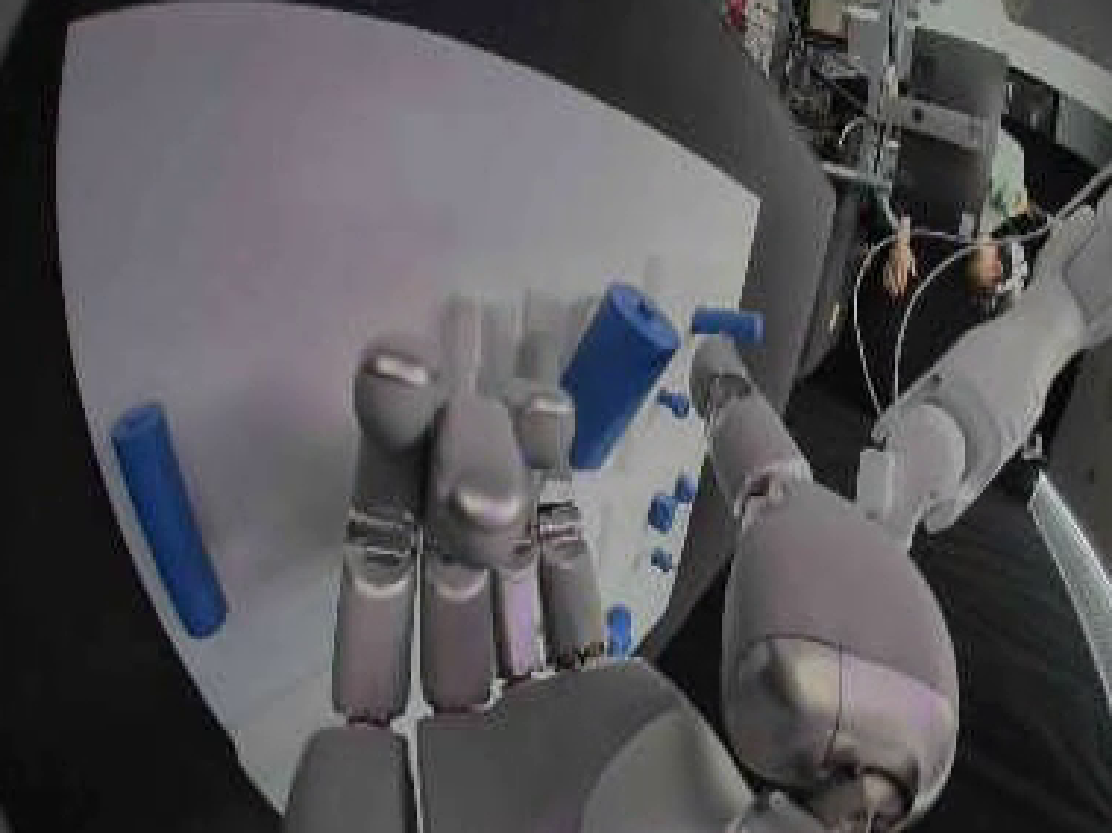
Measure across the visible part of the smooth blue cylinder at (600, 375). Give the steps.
True size ≈ 3.3 cm
Edges: (572, 357), (642, 401)
Size in pixels = √((642 - 572)² + (401 - 357)²) = 83 px
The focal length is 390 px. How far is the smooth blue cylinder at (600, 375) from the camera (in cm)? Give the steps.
Depth = focal length · true size / size in pixels = 390 · 3.3 / 83 = 15.5 cm
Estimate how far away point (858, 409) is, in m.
2.464
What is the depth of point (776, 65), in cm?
98.1
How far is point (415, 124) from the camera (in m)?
0.092
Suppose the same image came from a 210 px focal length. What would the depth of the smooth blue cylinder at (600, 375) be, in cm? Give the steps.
Depth = focal length · true size / size in pixels = 210 · 3.3 / 83 = 8.3 cm
